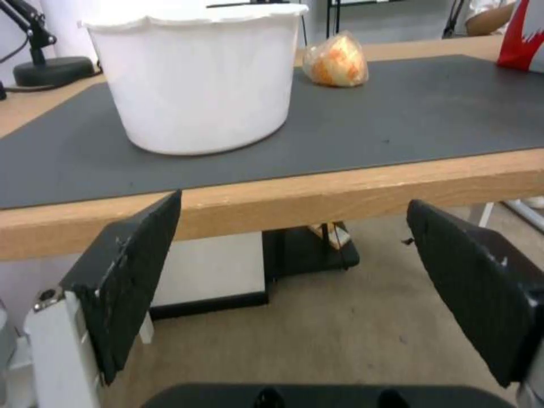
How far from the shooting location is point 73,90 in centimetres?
52.3

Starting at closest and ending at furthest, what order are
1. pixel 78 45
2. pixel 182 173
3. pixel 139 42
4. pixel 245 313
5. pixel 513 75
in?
pixel 139 42, pixel 182 173, pixel 513 75, pixel 78 45, pixel 245 313

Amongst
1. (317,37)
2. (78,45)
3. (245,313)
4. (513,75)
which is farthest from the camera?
(317,37)

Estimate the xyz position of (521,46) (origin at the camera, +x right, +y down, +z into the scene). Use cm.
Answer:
(42.0, -20.0, 46.1)

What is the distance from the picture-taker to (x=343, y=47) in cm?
42.6

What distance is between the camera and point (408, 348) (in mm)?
1004

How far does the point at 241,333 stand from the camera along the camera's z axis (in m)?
1.076

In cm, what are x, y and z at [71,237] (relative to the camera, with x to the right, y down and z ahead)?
(-17.1, 2.1, 23.2)

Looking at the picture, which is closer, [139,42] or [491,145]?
[139,42]

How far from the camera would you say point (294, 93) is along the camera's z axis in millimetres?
435

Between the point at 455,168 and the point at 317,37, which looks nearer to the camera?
the point at 455,168

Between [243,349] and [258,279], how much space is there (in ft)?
0.689

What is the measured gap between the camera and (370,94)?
0.419 metres

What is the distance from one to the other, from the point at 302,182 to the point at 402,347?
97.7cm

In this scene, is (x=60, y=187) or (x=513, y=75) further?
(x=513, y=75)

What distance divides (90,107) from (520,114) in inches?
23.67

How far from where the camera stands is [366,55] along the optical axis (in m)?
0.649

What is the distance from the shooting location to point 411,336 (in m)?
1.035

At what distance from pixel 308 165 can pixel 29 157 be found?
0.998ft

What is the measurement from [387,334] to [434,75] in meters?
0.797

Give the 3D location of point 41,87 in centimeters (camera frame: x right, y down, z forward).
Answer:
(-47.9, -18.1, 56.4)

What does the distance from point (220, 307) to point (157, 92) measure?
0.996 meters

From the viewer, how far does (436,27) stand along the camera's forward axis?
9.771 ft
